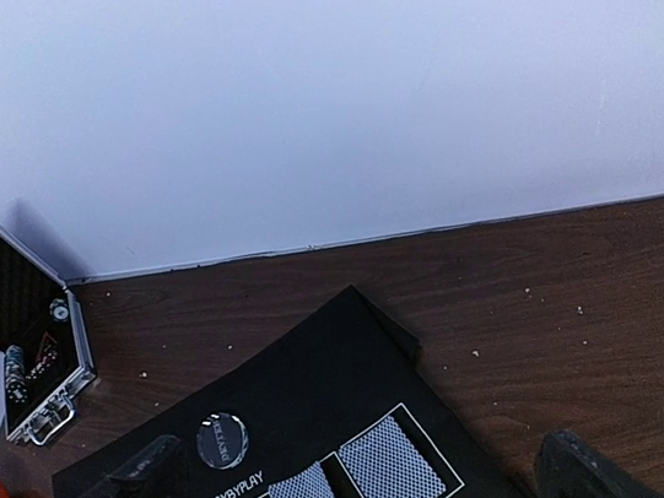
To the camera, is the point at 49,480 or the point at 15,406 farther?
the point at 15,406

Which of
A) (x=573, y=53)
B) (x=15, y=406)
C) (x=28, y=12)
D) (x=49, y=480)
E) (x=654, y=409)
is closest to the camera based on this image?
(x=654, y=409)

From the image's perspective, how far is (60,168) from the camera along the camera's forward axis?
49.9 cm

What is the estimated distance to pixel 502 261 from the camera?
1.380 feet

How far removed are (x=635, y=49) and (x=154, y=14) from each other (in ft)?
1.478

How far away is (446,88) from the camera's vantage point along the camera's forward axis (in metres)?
0.354

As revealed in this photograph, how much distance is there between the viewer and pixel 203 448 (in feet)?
1.281

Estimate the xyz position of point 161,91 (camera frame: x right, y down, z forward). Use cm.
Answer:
(-18.1, -16.4, 39.3)

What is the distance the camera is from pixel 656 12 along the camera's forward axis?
0.246 m

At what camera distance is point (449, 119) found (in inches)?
14.89

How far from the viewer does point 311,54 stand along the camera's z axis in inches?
13.70

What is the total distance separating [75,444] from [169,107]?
0.462 metres

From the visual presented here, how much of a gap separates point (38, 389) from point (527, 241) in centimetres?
74.0

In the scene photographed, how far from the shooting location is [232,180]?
18.80 inches

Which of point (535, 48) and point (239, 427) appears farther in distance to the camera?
point (239, 427)

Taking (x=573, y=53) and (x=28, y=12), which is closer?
(x=573, y=53)

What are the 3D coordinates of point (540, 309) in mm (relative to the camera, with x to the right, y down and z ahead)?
(203, 60, 369)

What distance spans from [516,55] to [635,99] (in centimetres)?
13.9

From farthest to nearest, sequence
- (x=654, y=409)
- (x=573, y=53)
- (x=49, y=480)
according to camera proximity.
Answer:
(x=49, y=480) > (x=573, y=53) > (x=654, y=409)

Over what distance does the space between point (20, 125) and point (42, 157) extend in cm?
5.8

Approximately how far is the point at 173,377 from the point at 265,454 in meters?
0.174

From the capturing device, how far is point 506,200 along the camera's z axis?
0.439 m

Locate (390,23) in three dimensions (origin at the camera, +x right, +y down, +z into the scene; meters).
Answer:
(0.048, -0.191, 0.315)
